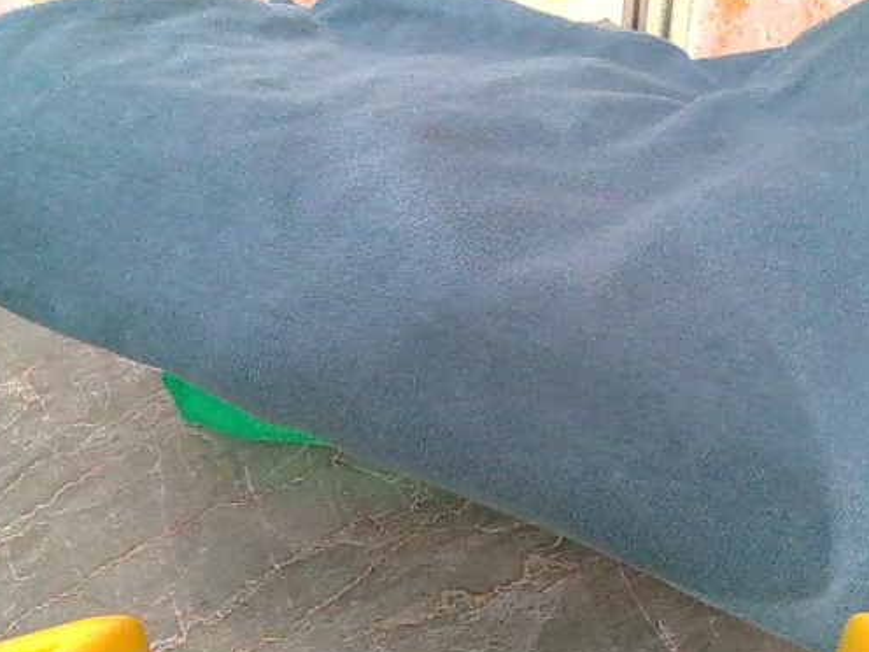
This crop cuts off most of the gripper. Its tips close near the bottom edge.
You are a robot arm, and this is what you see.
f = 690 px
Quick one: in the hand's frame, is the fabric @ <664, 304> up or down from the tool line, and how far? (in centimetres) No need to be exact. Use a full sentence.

The up/down move of the end effector in its own frame that lines it up with the fabric @ <664, 304> is 3 centimetres up.

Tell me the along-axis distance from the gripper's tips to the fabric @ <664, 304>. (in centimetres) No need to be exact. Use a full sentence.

In the gripper's forward direction, the gap from the tips to the fabric @ <664, 304> measures 5 centimetres.

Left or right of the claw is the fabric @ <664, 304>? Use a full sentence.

The lateral correction needed for the fabric @ <664, 304> is to the right.

